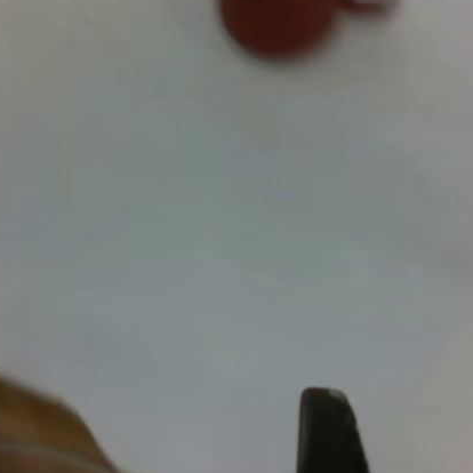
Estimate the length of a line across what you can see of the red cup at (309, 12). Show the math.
Physical span ≈ 11.5 cm
Endpoints: (221, 12), (385, 12)
Span in the image = 385 − 221 = 164 px
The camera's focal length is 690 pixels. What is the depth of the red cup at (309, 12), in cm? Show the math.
Depth = focal length × physical span / span in the image = 690 × 11.5 / 164 = 48.4 cm
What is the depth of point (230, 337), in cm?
44.3
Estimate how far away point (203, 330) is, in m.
0.45
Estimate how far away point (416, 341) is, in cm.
43.5
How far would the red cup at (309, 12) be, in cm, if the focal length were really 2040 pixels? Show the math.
Depth = focal length × physical span / span in the image = 2040 × 11.5 / 164 = 143.0 cm
